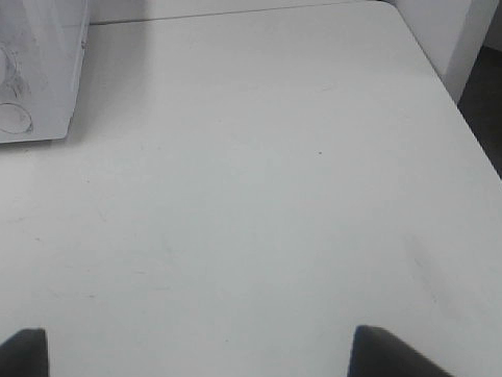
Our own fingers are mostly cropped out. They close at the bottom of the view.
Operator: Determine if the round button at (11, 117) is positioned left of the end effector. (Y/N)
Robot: Y
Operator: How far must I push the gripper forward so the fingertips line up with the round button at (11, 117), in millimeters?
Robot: 403
